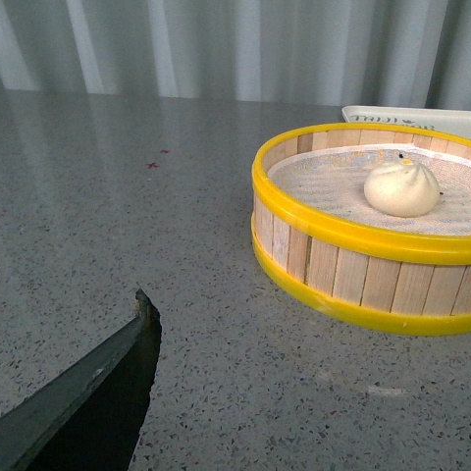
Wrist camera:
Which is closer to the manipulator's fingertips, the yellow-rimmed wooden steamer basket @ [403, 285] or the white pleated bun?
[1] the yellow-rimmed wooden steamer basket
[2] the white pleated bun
1
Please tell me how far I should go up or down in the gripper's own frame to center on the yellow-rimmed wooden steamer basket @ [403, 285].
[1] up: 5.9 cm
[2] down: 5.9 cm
2
